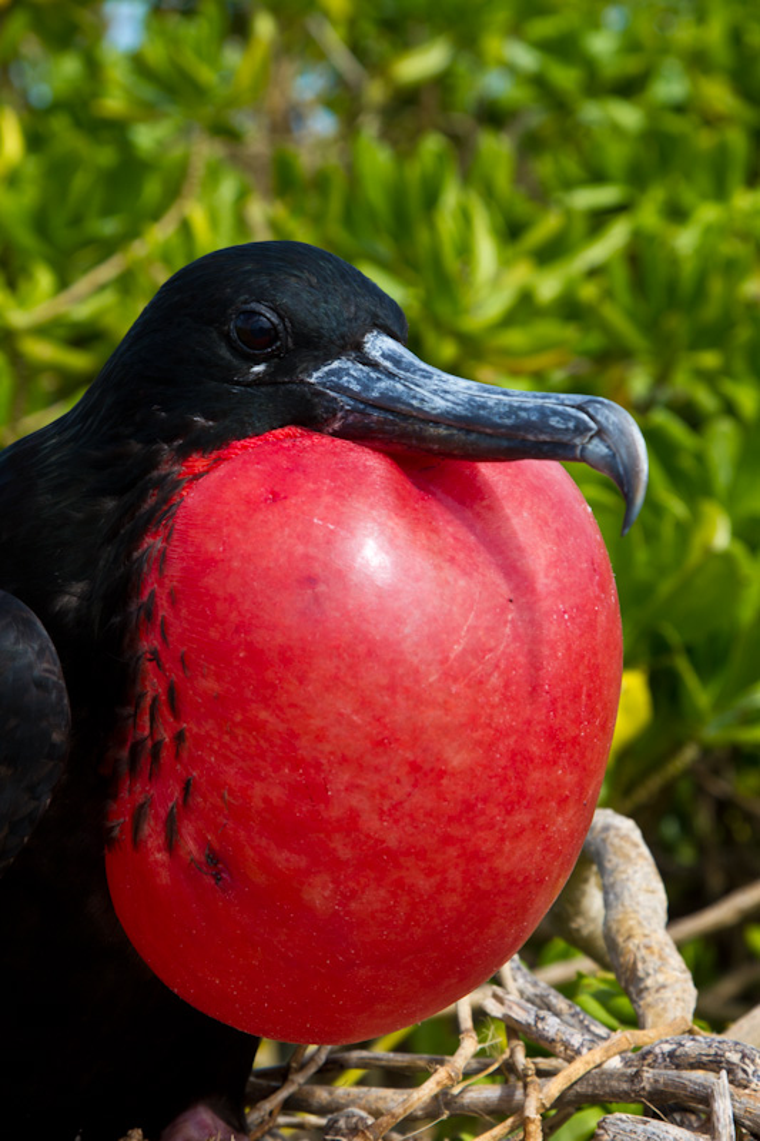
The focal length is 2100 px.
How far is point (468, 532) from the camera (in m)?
0.524
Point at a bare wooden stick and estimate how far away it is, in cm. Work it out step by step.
Position in the image: (638, 923)
Edges: (603, 809), (666, 1020)
Size in the image = sqrt((666 - 603)^2 + (1020 - 809)^2) = 220 px
Real size: about 7.0 cm
Distance = focal length * real size / size in the image = 2100 * 7.0 / 220 = 66.8 cm
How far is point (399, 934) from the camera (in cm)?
51.9
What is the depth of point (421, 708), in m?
0.505
